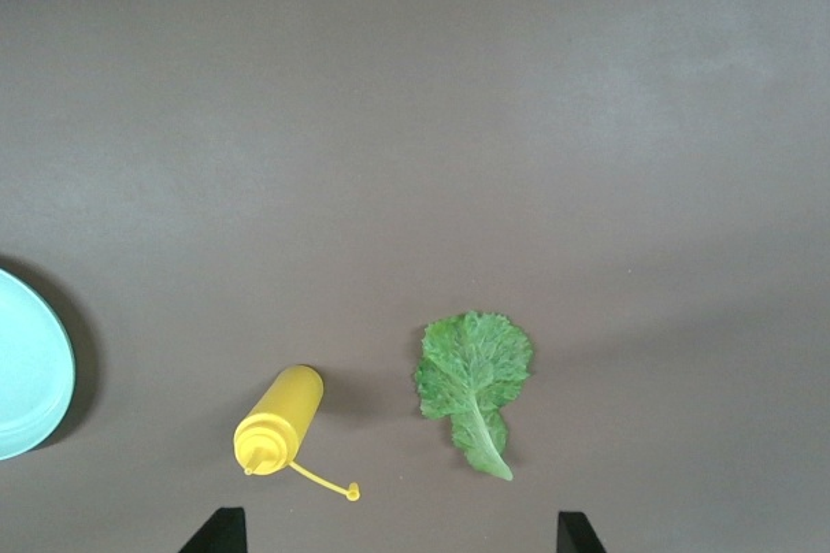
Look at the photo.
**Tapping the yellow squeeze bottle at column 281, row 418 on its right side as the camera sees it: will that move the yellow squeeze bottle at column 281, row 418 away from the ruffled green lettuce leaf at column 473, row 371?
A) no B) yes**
B)

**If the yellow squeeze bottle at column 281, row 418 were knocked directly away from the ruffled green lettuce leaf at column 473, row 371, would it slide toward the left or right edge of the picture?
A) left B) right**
A)

